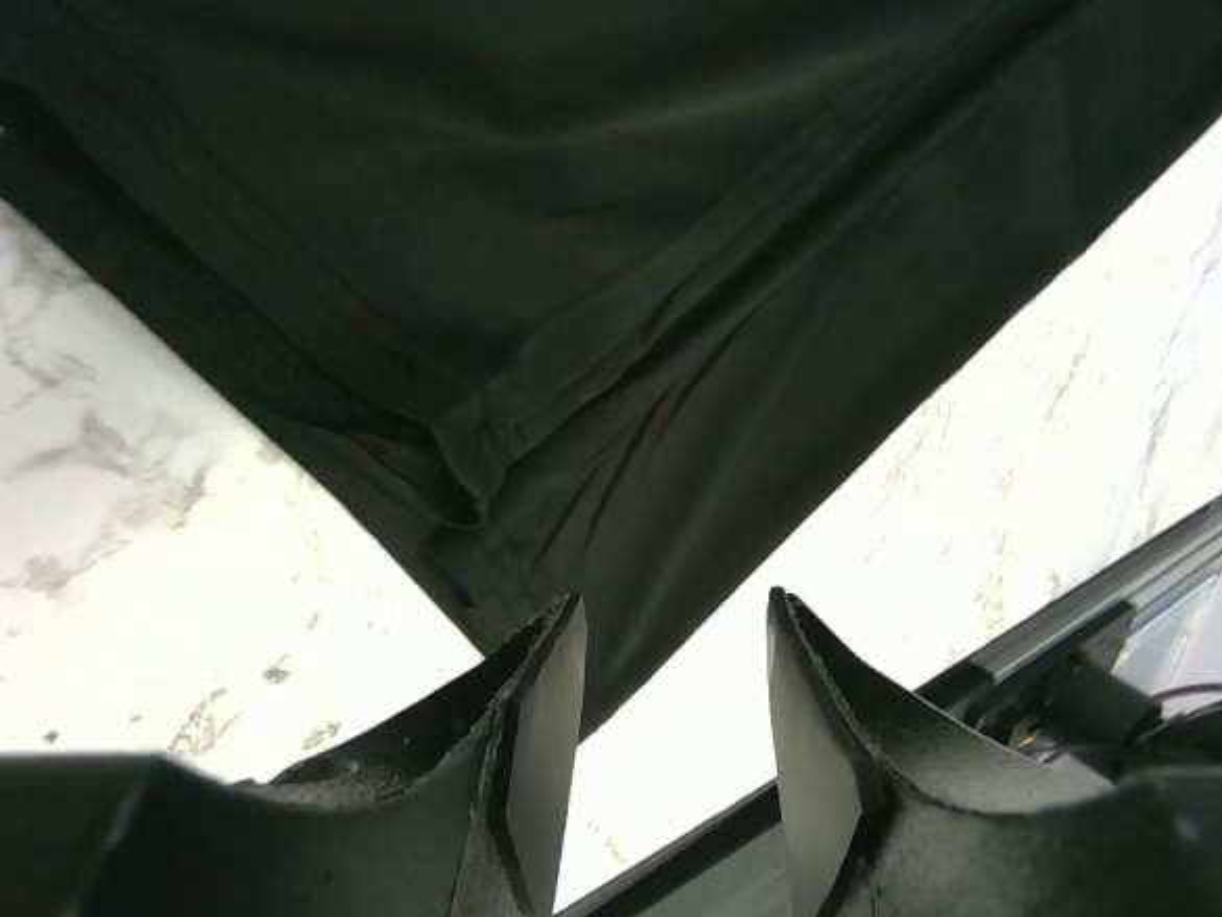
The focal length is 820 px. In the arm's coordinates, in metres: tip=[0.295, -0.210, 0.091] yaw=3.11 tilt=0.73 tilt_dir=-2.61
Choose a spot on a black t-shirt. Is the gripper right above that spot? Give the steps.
Black t-shirt: at (581, 283)
Spot straight below the gripper: (486, 460)
Error right in the picture ≈ 0.030 m
Error up in the picture ≈ 0.039 m
Picture right, in the arm's axes = (cos(yaw), sin(yaw)) = (cos(3.11), sin(3.11)) = (-1.000, 0.032)
Picture up, in the arm's axes = (-sin(yaw), cos(yaw)) = (-0.032, -1.000)
Move = error right × picture right + error up × picture up = 0.030 × (-1.000, 0.032) + 0.039 × (-0.032, -1.000) = (-0.031, -0.038) m
Goal = tip + move = (0.295, -0.210) + (-0.031, -0.038) = (0.264, -0.248) m
Distance to move = √((-0.031)² + (-0.038)²) = 0.049 m
Lined up (within 0.02 m)? 0.049 ≥ 0.02, so no
